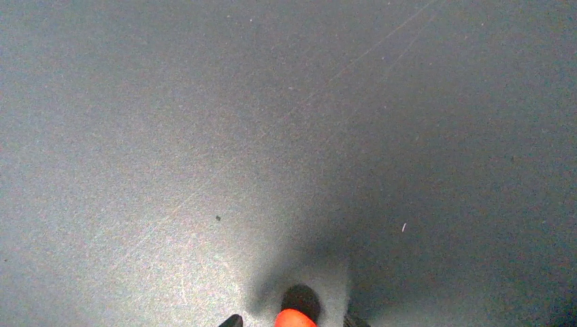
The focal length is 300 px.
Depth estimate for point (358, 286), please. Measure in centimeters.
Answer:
10.9 centimeters.
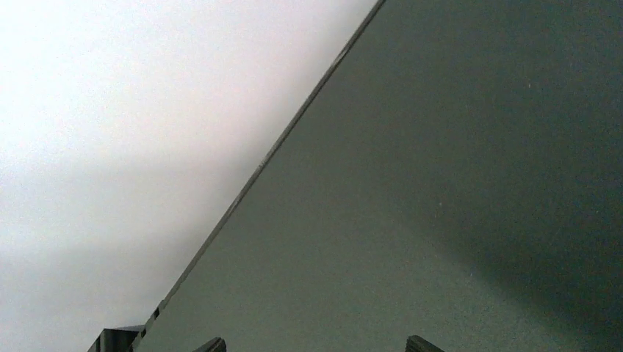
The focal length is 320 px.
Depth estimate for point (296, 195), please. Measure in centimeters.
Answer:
27.3 centimeters.
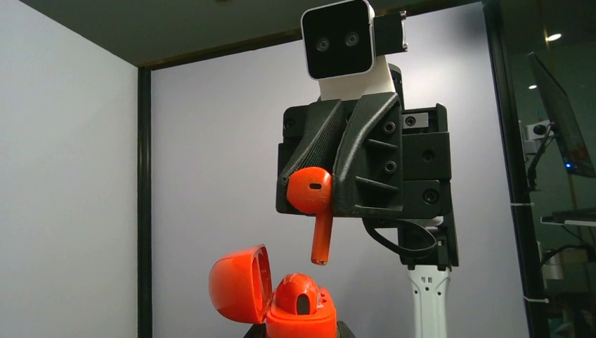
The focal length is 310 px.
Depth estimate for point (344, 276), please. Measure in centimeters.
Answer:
79.1 centimeters.
